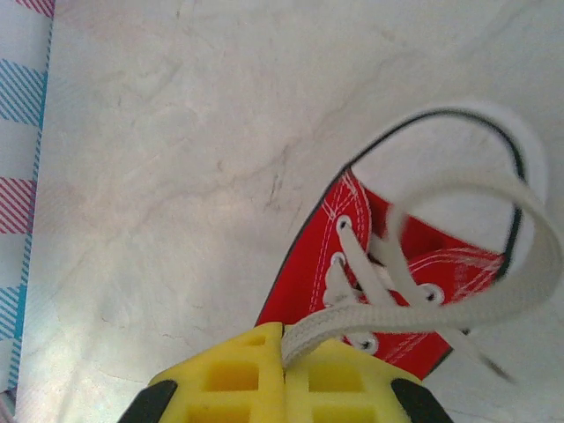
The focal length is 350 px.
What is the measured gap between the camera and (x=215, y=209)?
0.266 meters

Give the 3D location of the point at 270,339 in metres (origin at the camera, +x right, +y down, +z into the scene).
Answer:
(-0.002, 0.029, 0.080)

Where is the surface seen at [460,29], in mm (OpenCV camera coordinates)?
(89, -89, 167)

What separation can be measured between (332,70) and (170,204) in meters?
0.176

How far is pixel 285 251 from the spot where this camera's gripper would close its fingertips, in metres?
0.131

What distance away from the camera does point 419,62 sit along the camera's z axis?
0.583 feet

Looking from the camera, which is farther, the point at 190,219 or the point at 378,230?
the point at 190,219

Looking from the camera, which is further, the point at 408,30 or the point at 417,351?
the point at 408,30

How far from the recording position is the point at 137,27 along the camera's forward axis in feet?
1.163

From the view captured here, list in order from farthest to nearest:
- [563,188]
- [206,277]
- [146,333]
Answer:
[146,333], [206,277], [563,188]

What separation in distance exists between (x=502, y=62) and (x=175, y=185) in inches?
9.54

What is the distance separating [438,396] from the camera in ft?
0.536

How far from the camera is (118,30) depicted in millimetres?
380

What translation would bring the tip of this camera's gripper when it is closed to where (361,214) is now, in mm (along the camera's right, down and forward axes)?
(41, -34, 82)

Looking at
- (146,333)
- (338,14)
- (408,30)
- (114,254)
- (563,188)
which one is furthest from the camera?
(114,254)

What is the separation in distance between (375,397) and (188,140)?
10.54 inches

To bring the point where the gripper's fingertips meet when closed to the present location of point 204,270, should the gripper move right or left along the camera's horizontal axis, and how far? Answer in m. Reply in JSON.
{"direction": "left", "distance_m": 0.059}

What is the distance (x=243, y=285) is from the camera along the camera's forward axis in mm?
244

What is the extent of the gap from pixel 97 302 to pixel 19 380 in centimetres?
26.8

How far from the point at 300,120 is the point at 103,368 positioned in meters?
0.326

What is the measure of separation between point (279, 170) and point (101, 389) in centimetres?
30.9

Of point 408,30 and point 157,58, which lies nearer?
point 408,30

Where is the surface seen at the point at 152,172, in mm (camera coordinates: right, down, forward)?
(-116, -38, 321)

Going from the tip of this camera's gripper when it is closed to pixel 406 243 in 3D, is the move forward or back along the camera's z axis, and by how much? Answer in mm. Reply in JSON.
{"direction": "forward", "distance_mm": 77}

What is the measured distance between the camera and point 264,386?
0.062 meters

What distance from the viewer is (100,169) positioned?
38.6 centimetres

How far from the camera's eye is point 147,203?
32.4cm
